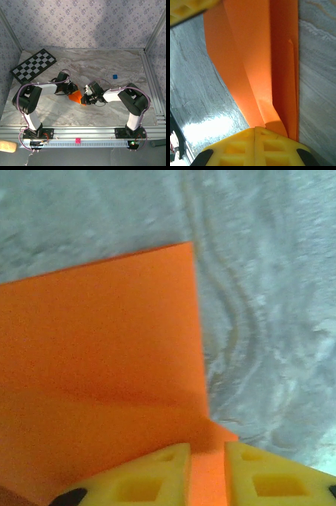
<question>lateral offset of the orange paper located at (87, 355) from the end effector's fingertips.
a: right 2.9 cm b: left 2.9 cm</question>
<answer>b</answer>
<question>Tell me how far into the scene the orange paper located at (87, 355) sits, measured from the camera.
a: 7.1 cm b: 29.2 cm c: 59.1 cm d: 14.4 cm</question>
<answer>a</answer>
<question>wrist camera vertical offset from the gripper axis to the orange paper located at (87, 355)
a: down 3.9 cm b: up 3.9 cm</question>
<answer>b</answer>
